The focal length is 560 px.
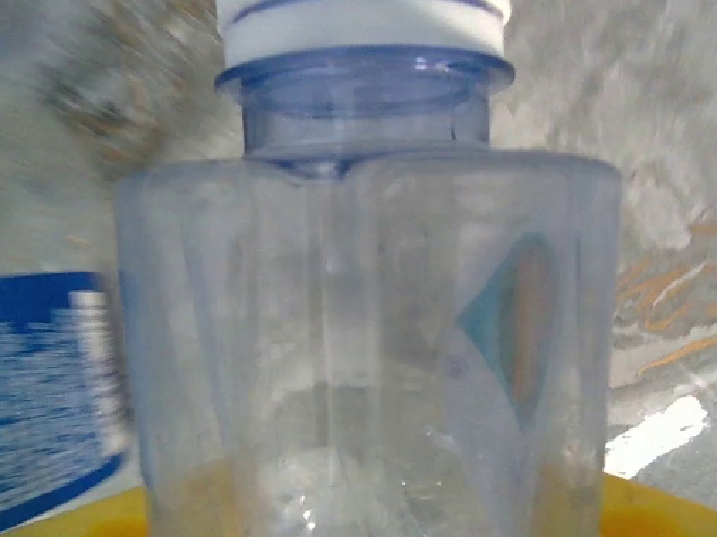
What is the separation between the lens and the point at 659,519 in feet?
0.217

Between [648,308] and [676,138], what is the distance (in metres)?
0.035

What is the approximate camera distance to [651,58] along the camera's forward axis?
0.361ft

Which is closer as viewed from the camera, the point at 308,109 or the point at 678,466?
the point at 308,109

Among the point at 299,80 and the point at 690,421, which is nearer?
the point at 299,80

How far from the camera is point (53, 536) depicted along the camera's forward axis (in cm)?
6.6

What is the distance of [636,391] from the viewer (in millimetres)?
115

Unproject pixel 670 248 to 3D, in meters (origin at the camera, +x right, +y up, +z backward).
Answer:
(0.065, 0.004, -0.112)

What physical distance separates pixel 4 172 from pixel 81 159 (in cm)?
2.2

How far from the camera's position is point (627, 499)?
0.071 metres

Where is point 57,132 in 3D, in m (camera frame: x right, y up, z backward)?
(-0.073, 0.033, -0.135)

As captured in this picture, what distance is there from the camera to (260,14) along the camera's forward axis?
2.44 inches

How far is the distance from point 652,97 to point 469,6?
2.69 inches

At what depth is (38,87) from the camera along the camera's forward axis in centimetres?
13.6

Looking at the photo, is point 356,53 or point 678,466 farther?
point 678,466

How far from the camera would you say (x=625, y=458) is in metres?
0.116

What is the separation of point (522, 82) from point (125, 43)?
91 millimetres

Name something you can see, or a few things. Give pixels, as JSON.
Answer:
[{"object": "blue-labelled bottle", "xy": [4, 401]}, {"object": "clear bottle", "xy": [366, 386]}]
